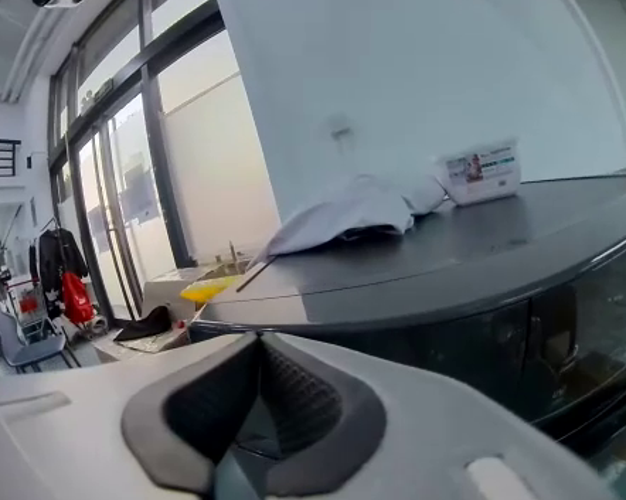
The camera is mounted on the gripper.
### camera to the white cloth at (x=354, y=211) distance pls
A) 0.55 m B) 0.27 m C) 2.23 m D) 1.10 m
B

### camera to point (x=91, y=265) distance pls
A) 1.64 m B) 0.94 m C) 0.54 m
A

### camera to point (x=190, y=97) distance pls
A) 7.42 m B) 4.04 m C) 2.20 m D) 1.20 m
D

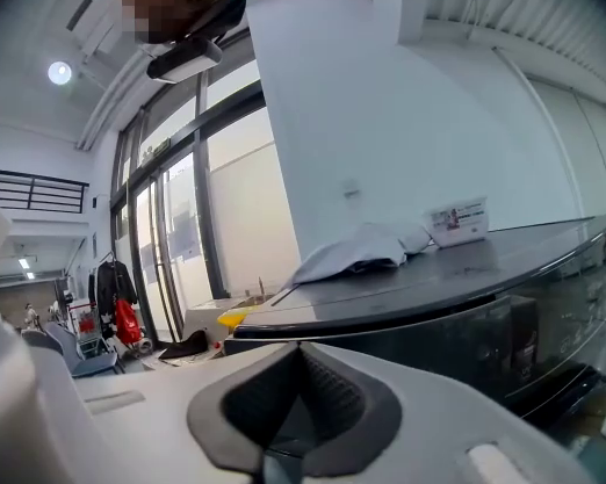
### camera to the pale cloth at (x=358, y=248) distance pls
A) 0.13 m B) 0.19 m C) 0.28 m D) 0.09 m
C

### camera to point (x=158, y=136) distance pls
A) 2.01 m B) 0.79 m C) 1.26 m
A

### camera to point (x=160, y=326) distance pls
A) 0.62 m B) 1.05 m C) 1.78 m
C

